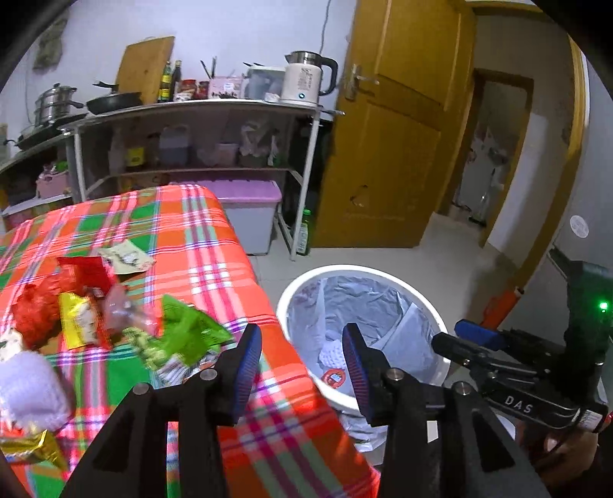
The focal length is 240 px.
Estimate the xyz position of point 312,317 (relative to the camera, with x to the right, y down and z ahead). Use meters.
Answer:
(0.014, 0.084, 0.393)

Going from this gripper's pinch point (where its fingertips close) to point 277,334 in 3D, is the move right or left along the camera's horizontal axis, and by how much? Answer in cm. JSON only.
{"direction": "left", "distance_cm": 2.3}

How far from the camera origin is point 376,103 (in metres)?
0.864

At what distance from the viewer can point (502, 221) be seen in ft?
5.605

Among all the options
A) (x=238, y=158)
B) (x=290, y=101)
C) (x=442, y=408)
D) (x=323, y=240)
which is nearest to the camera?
(x=442, y=408)

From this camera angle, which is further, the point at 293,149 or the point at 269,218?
the point at 293,149

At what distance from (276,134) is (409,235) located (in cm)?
104.4

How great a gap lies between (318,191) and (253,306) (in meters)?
1.039

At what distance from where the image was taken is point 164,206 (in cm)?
35.5

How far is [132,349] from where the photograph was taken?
152 millimetres

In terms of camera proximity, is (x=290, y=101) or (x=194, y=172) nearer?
(x=290, y=101)

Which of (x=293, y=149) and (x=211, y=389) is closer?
(x=211, y=389)

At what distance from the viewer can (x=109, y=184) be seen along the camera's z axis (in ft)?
2.868

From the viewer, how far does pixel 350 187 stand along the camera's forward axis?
3.693 feet

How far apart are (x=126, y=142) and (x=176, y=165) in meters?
0.318

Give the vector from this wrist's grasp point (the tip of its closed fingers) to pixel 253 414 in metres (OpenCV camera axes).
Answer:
(-0.035, 0.067, 0.009)

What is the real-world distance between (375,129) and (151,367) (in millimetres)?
1192

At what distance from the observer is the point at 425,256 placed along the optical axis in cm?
148.7

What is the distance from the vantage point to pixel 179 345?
14.0cm

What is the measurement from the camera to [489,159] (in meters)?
2.167

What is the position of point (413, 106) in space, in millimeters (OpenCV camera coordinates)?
(563, -827, 898)

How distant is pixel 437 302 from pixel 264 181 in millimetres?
1102

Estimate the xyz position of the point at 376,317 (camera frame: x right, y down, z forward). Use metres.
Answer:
(0.133, 0.091, 0.413)

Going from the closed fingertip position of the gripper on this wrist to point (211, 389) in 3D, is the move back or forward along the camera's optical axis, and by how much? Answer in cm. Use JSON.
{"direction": "back", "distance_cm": 6.2}

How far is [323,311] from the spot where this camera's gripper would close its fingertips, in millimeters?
275

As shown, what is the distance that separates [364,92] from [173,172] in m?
1.006

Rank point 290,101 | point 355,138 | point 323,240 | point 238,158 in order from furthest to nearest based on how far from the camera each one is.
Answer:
point 323,240
point 238,158
point 355,138
point 290,101
